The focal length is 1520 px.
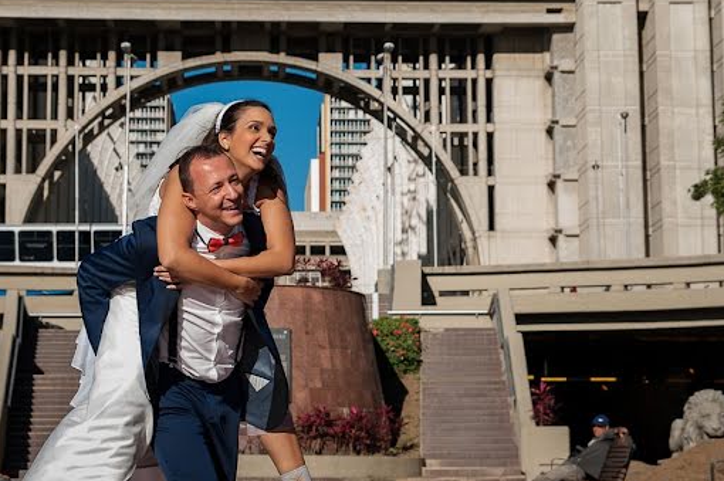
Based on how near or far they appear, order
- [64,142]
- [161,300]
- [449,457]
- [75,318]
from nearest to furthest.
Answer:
1. [161,300]
2. [449,457]
3. [75,318]
4. [64,142]

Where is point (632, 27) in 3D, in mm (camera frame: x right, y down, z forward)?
(9955, -7838, 55644)

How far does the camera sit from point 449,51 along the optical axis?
2321 inches

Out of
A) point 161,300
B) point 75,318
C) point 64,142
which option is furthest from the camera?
point 64,142

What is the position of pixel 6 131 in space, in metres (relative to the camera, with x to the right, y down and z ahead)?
(-13.30, -4.09, 56.81)

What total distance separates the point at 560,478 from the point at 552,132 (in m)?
41.5

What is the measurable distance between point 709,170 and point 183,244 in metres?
44.0

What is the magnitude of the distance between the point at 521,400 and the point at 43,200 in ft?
109

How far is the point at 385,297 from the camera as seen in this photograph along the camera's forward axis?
41076 millimetres

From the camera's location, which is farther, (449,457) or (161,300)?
(449,457)

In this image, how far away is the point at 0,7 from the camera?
180ft

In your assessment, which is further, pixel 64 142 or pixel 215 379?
pixel 64 142

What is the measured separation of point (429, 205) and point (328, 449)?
4683 centimetres

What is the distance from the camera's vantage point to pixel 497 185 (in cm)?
5747

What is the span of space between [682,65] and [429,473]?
108 ft

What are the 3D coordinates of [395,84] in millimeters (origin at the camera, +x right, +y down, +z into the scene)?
(1287, -6025, 58431)

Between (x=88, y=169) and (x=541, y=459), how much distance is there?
49190 mm

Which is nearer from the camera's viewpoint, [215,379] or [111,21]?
[215,379]

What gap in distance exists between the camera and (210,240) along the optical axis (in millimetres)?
6155

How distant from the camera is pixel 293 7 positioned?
55.9m

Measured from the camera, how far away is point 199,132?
6518 millimetres

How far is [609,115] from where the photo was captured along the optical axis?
54.9m

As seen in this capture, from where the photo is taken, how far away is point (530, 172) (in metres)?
57.7
